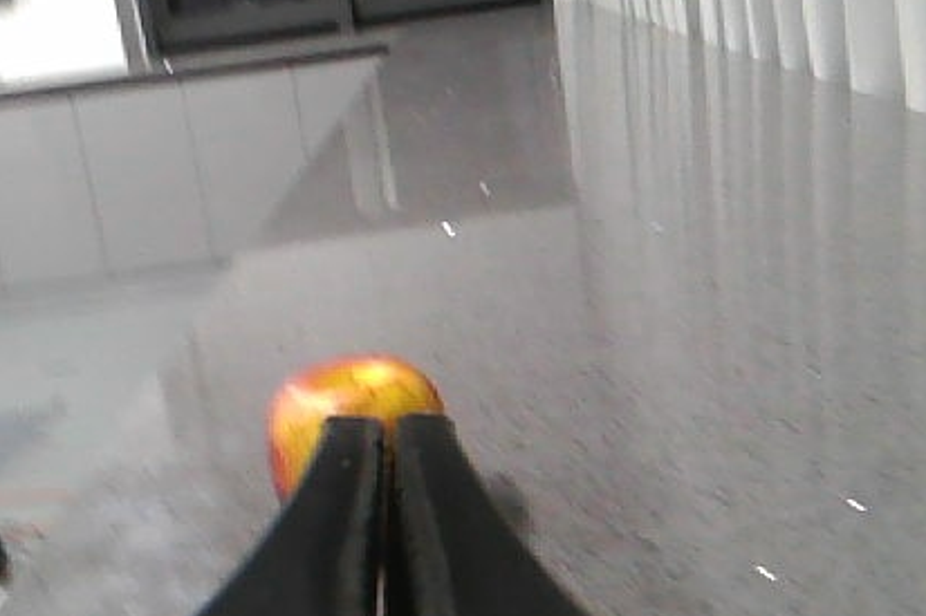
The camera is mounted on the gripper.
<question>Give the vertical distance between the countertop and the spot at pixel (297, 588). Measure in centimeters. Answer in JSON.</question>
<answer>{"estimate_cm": 17.0}</answer>
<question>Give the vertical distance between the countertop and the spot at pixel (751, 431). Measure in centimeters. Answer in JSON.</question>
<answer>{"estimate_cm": 0.0}</answer>
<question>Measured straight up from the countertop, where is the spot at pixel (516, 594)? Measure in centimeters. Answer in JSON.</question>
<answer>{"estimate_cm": 16.7}</answer>
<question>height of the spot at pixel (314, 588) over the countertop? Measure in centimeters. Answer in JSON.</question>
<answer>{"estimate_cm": 16.9}</answer>
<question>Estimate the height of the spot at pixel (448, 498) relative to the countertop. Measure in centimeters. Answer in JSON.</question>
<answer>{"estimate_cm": 16.7}</answer>
